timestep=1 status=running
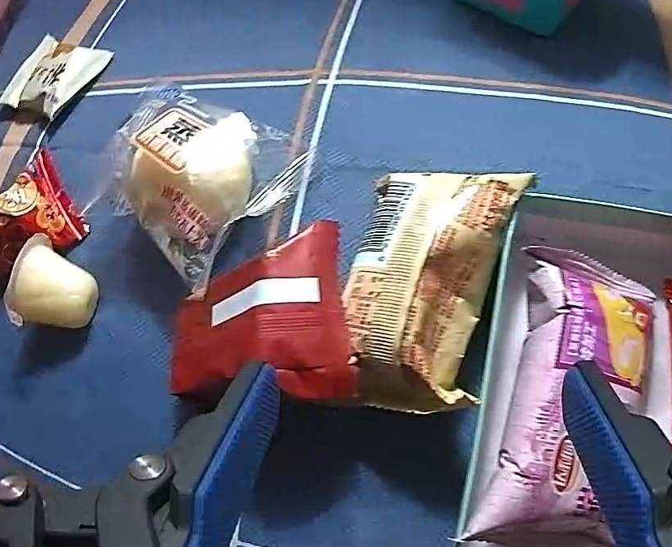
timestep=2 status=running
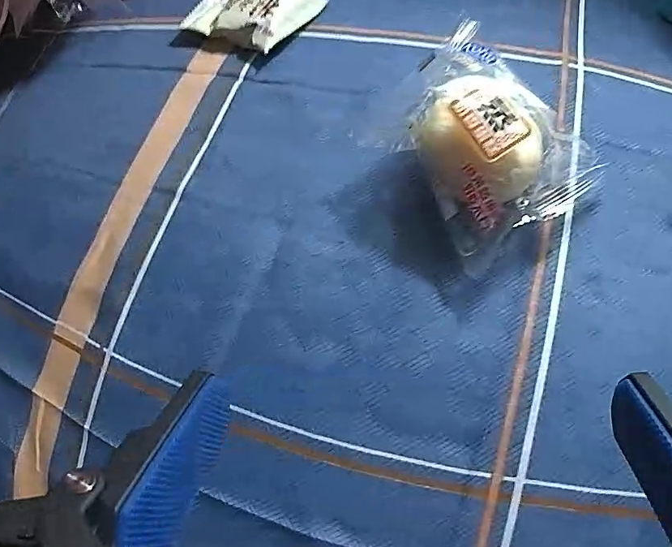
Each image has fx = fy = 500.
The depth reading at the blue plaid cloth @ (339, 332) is 0.221 meters.
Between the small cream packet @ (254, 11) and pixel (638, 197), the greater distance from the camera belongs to the small cream packet @ (254, 11).
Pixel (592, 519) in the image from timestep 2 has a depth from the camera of 0.168 meters.
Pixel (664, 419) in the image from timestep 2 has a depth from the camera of 0.079 meters.
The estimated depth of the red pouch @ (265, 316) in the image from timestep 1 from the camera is 0.162 meters.
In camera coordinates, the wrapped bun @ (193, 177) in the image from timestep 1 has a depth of 0.193 meters.
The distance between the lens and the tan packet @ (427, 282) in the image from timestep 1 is 0.162 meters.
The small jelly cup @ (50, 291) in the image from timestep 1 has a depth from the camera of 0.209 meters.
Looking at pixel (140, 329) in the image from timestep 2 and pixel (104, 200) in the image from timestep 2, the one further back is pixel (104, 200) in the image from timestep 2.
